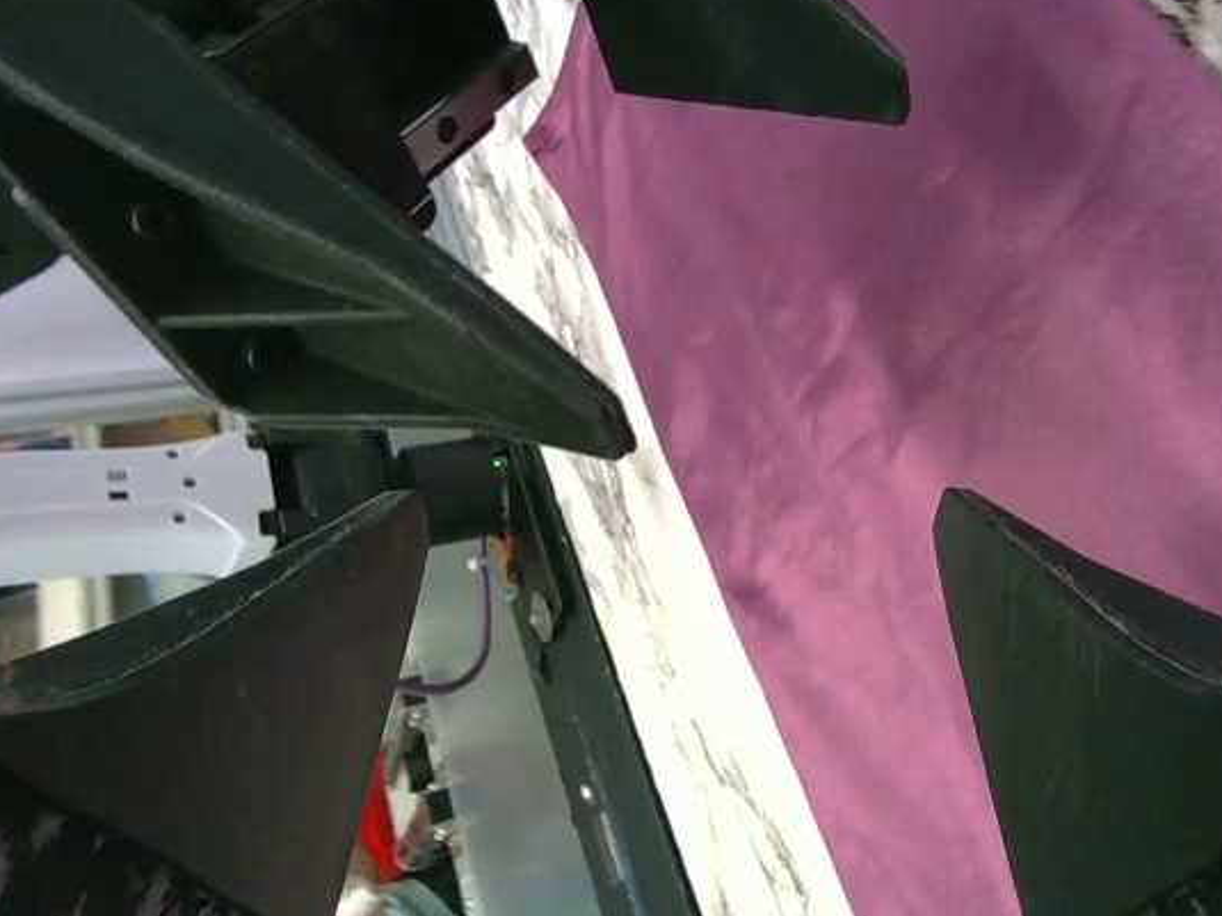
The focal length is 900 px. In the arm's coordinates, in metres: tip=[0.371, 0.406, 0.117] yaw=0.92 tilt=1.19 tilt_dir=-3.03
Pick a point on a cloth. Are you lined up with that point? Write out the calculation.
Cloth: at (1070, 295)
Where the gripper would land if lowered straight down: (1061, 445)
Offset right in the image ~ 0.002 m
Offset up in the image ~ 0.033 m
Image right, in the arm's axes = (cos(yaw), sin(yaw)) = (cos(0.92), sin(0.92)) = (0.606, 0.796)
Image up, in the arm's axes = (-sin(yaw), cos(yaw)) = (-0.796, 0.606)
Move = offset right * image right + offset up * image up = 0.002 * (0.606, 0.796) + 0.033 * (-0.796, 0.606) = (-0.025, 0.022) m
Goal = tip + move = (0.371, 0.406) + (-0.025, 0.022) = (0.346, 0.428) m
Distance to move = sqrt((-0.025)**2 + 0.022**2) = 0.033 m
Lined up (within 0.02 m)? 0.033 >= 0.02, so no
